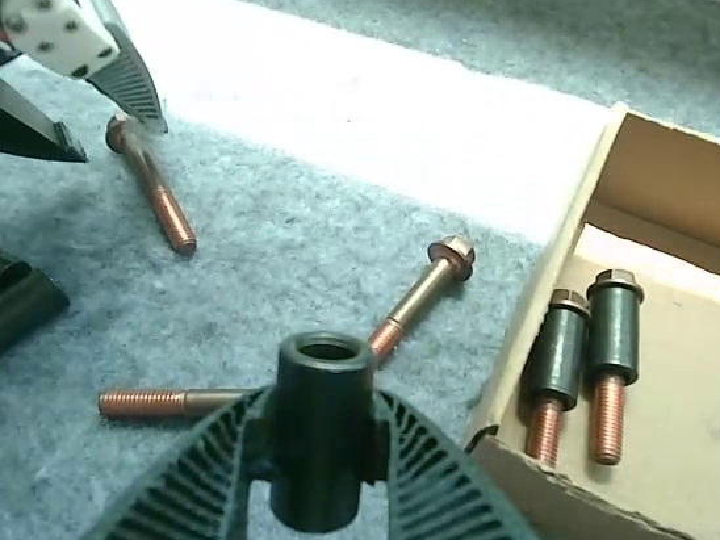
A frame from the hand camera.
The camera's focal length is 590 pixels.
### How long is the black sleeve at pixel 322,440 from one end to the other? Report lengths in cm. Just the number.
4.0

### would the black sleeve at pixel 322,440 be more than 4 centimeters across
no

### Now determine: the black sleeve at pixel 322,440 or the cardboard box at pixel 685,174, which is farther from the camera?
cardboard box

